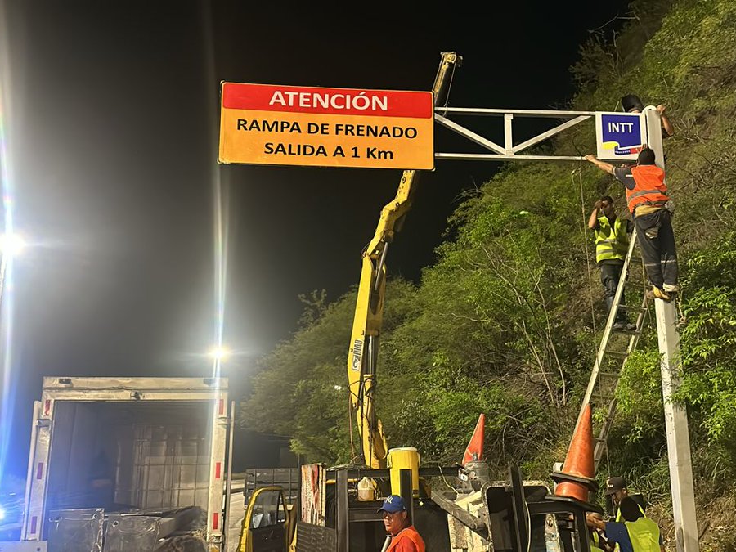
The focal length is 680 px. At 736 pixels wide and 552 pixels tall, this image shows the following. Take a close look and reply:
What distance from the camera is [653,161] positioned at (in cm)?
796

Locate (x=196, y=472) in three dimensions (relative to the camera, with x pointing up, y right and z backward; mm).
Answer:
(-3538, -3088, -12289)

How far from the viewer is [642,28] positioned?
63.4 ft

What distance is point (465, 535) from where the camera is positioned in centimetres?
596

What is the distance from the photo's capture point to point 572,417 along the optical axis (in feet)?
41.3

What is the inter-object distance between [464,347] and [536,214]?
4.02 metres

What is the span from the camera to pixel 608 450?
10603mm

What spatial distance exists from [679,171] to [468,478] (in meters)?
8.55

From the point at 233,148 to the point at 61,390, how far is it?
4.54 m

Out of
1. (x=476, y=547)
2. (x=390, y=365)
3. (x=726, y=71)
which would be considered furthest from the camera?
(x=390, y=365)

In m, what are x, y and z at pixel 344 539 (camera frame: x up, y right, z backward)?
(-1.77, -0.16, -4.58)

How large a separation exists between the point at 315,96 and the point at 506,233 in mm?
8255

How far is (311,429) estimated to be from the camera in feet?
72.7

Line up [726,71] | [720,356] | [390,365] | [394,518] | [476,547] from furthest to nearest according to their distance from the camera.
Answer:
1. [390,365]
2. [726,71]
3. [720,356]
4. [476,547]
5. [394,518]

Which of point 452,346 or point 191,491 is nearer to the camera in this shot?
point 191,491

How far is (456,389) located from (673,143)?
664 cm

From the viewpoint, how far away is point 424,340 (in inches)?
655

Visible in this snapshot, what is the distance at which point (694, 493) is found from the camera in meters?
8.30

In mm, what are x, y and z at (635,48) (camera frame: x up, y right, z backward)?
(6456, 7583, -19393)

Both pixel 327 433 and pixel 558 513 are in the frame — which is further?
pixel 327 433

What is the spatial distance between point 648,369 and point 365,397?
3.51 meters

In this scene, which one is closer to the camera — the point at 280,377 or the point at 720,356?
the point at 720,356

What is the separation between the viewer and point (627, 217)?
11.0 metres
